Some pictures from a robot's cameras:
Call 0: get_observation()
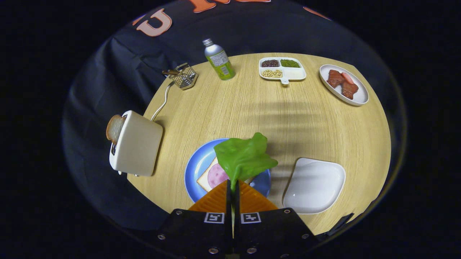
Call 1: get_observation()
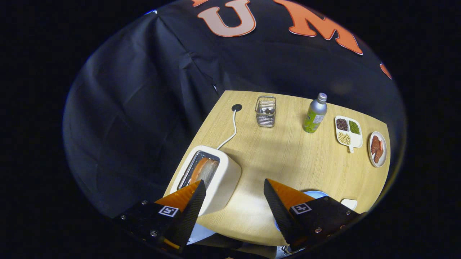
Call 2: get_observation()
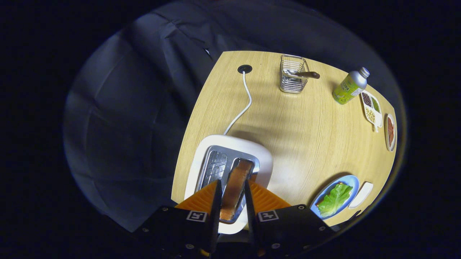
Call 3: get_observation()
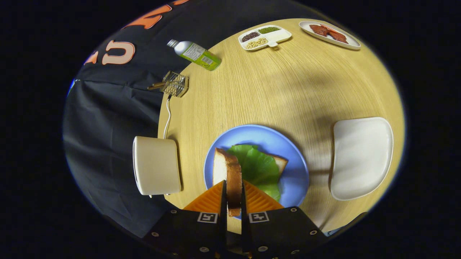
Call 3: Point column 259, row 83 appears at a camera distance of 9.0 in.
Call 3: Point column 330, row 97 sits 5.5 in from the camera.
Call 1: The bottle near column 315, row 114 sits 12.3 in from the camera.
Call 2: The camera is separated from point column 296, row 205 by 2.7 in.
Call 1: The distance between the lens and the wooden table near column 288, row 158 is 15.2 in.
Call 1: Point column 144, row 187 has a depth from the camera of 20.2 in.
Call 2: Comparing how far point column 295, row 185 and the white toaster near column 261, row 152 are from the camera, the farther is point column 295, row 185.
